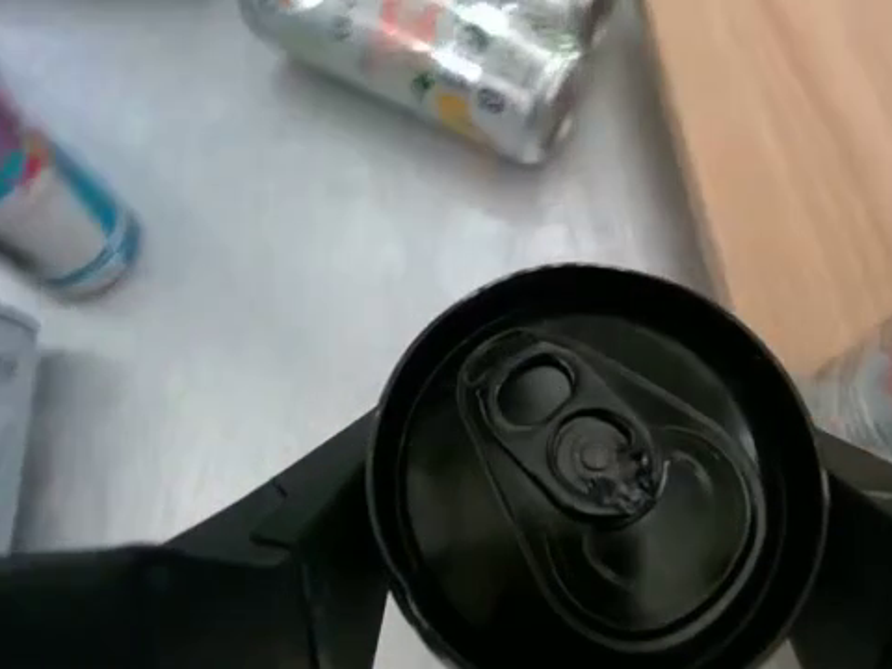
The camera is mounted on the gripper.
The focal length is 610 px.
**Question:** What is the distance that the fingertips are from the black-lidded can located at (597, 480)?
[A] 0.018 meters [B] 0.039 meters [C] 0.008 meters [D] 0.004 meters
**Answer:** B

